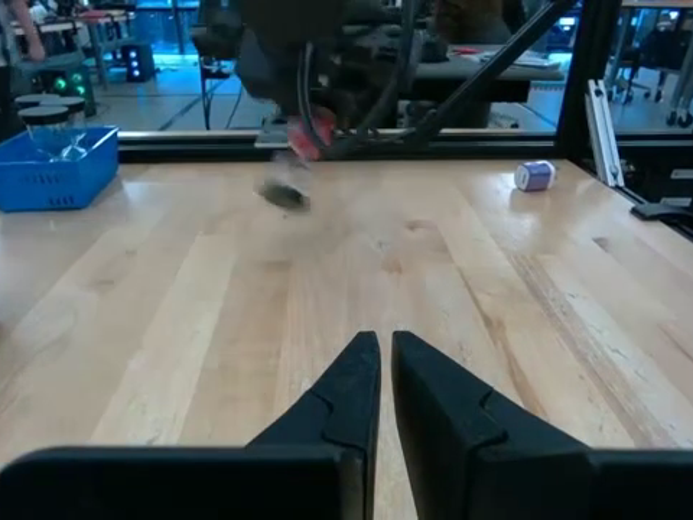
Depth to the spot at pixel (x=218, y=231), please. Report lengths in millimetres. 452 millimeters
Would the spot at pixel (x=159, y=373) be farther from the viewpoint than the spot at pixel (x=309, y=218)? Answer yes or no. no
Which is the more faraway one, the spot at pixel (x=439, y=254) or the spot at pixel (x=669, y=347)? the spot at pixel (x=439, y=254)
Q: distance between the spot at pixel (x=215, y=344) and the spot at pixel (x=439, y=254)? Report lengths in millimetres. 210 millimeters
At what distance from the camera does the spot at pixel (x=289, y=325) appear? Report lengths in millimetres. 325 millimeters
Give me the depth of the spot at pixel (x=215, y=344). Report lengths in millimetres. 305 millimeters
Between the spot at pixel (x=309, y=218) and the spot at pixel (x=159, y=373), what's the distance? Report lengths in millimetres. 240 millimeters
